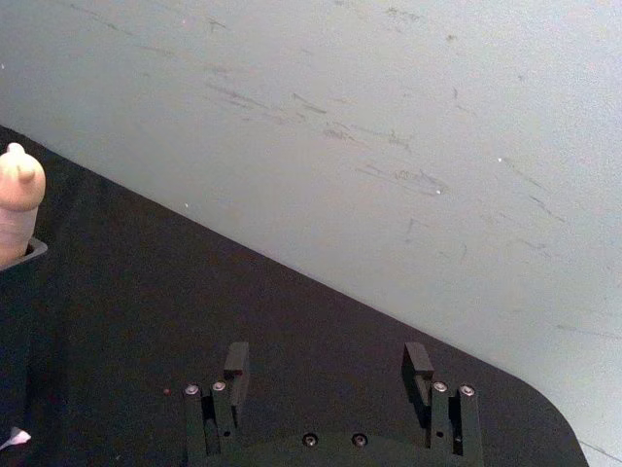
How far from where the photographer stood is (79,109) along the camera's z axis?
1.548 ft

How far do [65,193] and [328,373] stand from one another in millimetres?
344

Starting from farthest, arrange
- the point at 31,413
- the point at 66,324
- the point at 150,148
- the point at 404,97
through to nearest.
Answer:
the point at 150,148
the point at 404,97
the point at 66,324
the point at 31,413

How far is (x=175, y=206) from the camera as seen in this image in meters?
0.48

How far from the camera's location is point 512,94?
33.7cm

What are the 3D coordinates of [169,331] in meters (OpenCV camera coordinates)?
(-0.117, 0.082, 0.321)

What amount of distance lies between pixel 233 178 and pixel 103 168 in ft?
0.60

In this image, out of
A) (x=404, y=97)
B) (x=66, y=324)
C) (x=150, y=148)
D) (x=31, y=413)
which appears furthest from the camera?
(x=150, y=148)

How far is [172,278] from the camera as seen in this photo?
370mm

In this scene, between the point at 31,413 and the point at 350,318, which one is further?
the point at 350,318

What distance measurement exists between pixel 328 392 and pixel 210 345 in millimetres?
109

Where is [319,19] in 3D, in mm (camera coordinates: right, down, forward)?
(10, -203, 361)

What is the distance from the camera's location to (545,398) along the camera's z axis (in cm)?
40.9

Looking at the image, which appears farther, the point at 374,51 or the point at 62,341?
the point at 374,51

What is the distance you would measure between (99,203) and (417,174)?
34.8 cm

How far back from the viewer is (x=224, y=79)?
408 mm

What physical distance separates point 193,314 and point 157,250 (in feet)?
0.30

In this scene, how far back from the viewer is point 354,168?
402mm

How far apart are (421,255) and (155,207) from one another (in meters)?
0.31

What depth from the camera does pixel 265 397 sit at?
0.998ft

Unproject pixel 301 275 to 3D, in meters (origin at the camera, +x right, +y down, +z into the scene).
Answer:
(-0.008, 0.048, 0.438)

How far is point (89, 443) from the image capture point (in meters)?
0.24

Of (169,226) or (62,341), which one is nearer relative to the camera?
(62,341)
